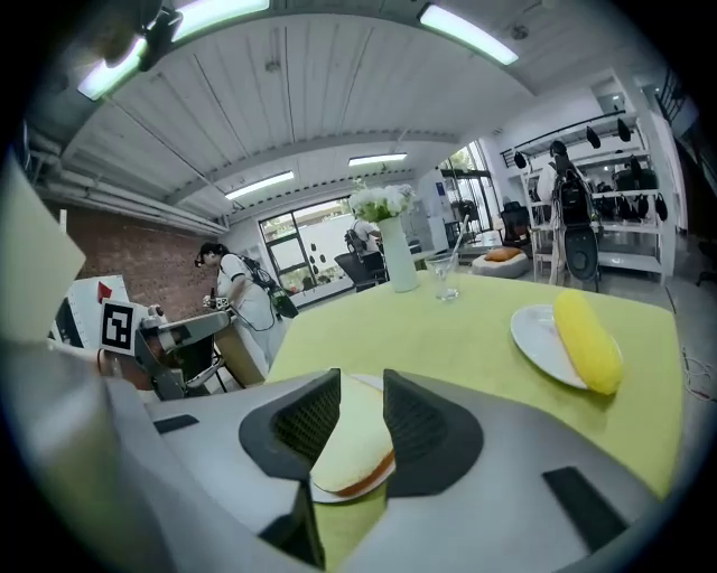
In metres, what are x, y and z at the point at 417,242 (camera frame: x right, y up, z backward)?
(1.456, 1.172, -4.138)

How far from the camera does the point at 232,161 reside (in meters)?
1.845

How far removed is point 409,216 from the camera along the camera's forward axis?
14.149ft

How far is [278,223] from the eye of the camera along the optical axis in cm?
406.9

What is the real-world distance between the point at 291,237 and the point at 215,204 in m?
2.015

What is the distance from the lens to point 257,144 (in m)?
1.768

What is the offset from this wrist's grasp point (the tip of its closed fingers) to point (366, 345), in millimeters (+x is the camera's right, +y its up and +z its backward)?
(20, -62, -222)

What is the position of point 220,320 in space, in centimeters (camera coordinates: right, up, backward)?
(-21.0, -4.9, -20.8)

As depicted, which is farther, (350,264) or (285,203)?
(285,203)

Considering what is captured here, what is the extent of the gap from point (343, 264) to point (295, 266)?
3.037m

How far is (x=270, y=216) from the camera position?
3.899 m

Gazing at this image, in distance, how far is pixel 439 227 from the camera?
456.5cm

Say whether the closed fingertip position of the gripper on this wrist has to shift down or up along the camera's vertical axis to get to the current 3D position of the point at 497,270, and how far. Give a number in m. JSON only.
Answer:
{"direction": "up", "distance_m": 0.319}

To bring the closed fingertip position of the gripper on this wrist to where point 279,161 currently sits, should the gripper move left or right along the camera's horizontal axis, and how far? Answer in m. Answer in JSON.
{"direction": "left", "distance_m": 1.324}

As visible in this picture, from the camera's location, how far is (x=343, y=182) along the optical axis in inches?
162.20

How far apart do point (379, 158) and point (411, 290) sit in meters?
3.253

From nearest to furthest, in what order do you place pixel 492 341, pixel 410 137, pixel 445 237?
pixel 492 341 → pixel 410 137 → pixel 445 237

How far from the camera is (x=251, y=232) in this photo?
147.37 inches

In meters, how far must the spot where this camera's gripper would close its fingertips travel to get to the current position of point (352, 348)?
0.240

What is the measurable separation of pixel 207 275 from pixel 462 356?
4.342m

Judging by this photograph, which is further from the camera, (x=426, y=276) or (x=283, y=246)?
(x=283, y=246)

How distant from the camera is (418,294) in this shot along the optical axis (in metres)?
0.477

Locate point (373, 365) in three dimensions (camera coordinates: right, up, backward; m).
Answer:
(0.022, -0.128, -0.264)

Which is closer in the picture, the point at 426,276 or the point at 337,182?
the point at 426,276

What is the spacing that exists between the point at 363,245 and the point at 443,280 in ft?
7.533

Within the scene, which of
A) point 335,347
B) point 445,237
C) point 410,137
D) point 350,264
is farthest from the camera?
point 445,237

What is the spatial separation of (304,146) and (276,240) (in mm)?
2620
